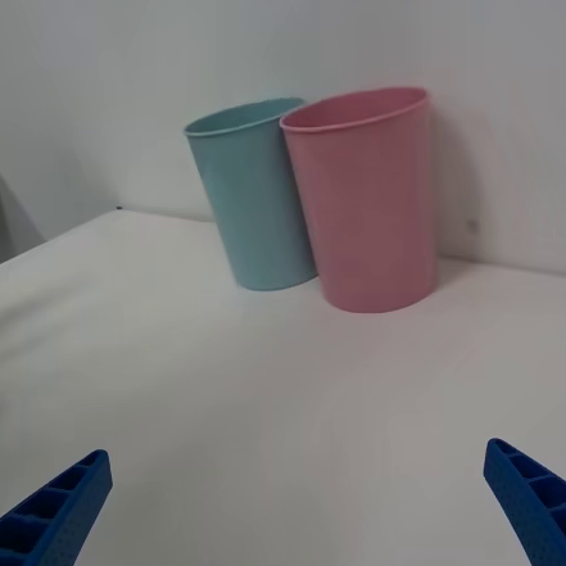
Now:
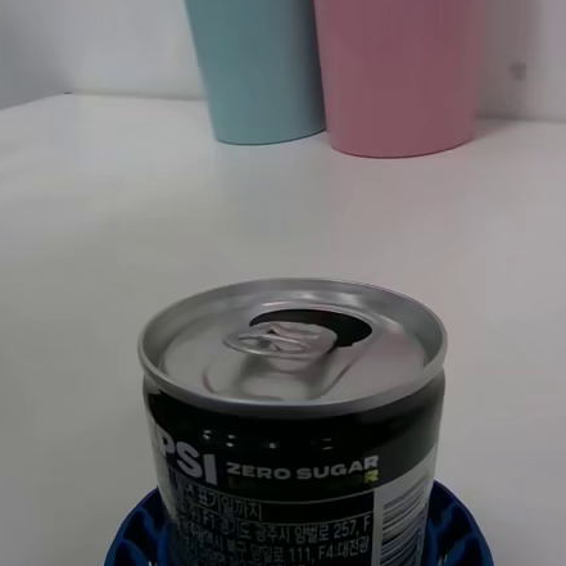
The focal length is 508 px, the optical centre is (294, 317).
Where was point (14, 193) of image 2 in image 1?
[82, 344]
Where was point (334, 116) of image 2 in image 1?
[322, 277]
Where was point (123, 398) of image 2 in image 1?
[164, 561]
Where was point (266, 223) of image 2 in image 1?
[265, 391]
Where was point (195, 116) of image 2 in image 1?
[220, 245]
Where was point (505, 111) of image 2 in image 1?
[466, 253]
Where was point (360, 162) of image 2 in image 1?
[343, 316]
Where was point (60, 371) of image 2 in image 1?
[125, 536]
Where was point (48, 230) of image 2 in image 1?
[109, 390]
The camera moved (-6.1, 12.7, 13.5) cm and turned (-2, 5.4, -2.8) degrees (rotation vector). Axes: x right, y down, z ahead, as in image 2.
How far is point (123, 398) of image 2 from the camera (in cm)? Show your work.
Same point in image 1: (164, 561)
Lens distortion: small
Corrected for the turn = (164, 561) rotated by (2, -5.4, 2.8) degrees = (102, 539)
Shift in y = 539 - 398 = 141 px
Pixels from centre = 539 - 317 = 222 px
Depth = (focal length * move down - pixels from centre * move ahead) / shift = (508 * 12.7 - 222 * 13.5) / 141 = (6451.6 - 2997) / 141 = 3454.6 / 141 = 24.5 cm
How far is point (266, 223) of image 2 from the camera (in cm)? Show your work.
Same point in image 1: (265, 391)
Lens distortion: small
Corrected for the turn = (265, 391) rotated by (2, -5.4, 2.8) degrees = (214, 371)
Shift in y = 371 - 223 = 148 px
Pixels from centre = 371 - 317 = 54 px
Depth = (focal length * move down - pixels from centre * move ahead) / shift = (508 * 12.7 - 54 * 13.5) / 148 = (6451.6 - 729) / 148 = 5722.6 / 148 = 38.7 cm
